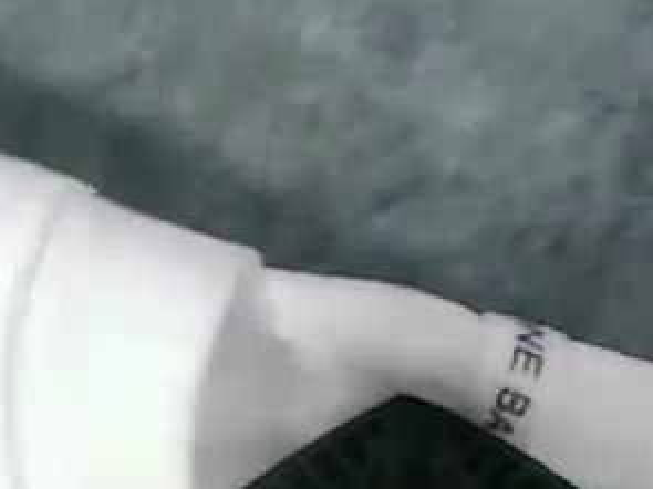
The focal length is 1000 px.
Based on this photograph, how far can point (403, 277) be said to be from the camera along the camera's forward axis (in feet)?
0.394

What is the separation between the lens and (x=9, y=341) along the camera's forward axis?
0.352ft

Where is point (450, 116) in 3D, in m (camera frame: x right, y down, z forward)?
(0.014, -0.015, 0.117)

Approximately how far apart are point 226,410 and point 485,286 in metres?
0.034

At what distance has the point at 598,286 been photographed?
0.396 ft

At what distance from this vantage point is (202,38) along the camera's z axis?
11.6cm

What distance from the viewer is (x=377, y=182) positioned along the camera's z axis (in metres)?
0.118

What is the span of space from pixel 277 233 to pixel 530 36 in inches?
1.48

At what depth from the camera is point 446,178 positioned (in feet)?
0.388

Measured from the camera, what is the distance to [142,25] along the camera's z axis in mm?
115

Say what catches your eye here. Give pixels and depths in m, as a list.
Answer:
- printed strip [523,375]: 0.115 m
- white shirt [38,399]: 0.108 m

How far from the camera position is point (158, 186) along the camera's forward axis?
0.118 meters

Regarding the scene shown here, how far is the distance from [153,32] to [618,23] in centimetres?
5.3

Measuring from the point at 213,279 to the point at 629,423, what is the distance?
52 mm

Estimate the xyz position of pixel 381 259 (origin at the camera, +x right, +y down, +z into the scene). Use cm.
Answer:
(0.7, 0.2, 12.0)
